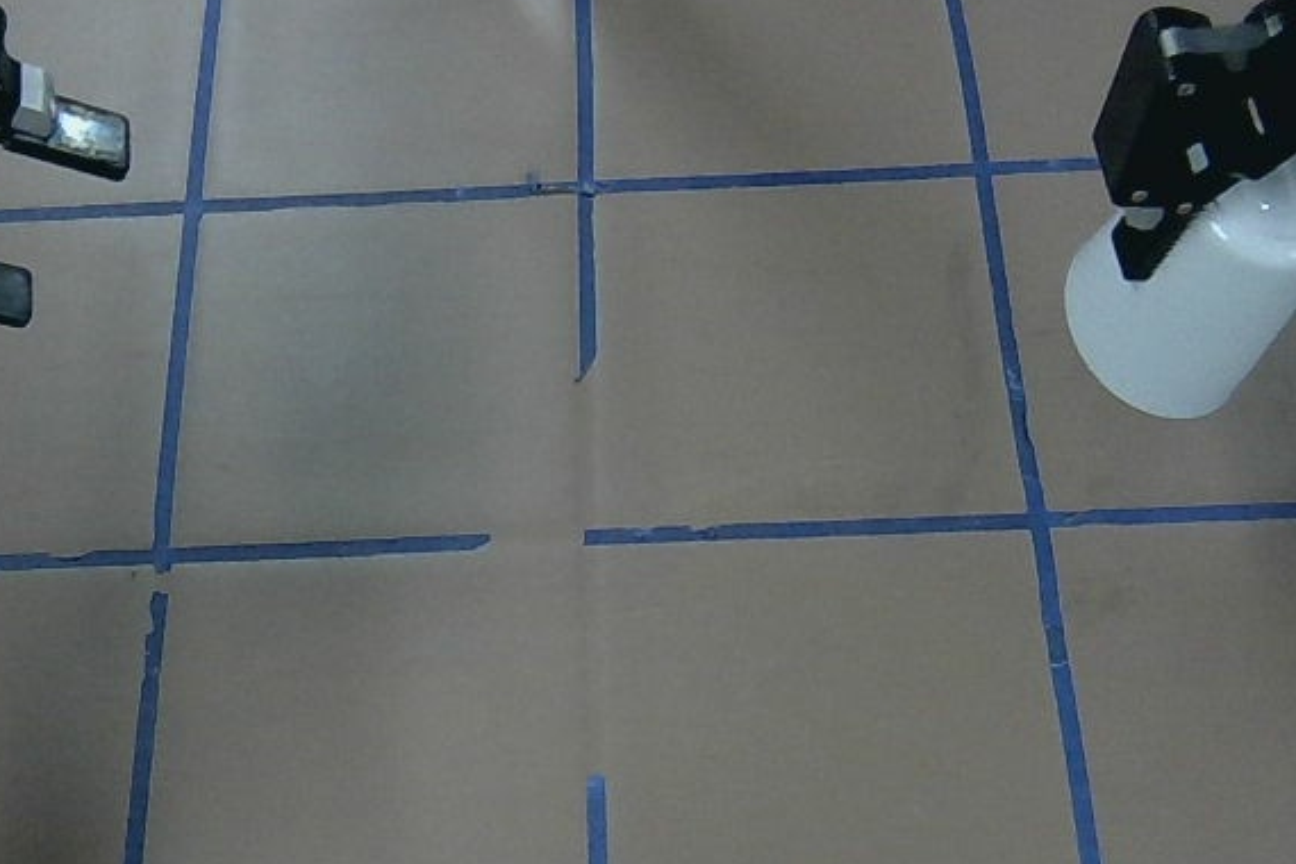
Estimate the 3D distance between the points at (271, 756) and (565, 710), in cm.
15.7
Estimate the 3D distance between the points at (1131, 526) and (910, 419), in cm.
13.3
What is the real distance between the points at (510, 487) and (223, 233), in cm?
25.7
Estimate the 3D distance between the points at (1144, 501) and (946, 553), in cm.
11.4
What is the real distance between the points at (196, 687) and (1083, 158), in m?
0.615
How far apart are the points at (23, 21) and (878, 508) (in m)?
0.652
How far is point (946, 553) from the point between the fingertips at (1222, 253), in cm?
33.3
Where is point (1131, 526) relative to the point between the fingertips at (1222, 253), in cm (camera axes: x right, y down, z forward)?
8.3, 8.7, 31.7
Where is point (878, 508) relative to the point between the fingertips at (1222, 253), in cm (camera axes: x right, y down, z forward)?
-5.2, 7.7, 32.8
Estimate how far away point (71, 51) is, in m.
1.046
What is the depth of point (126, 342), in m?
0.952
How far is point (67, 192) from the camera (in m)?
0.999
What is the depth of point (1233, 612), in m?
0.844
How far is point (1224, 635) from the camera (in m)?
0.839
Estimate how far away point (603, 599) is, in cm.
86.6
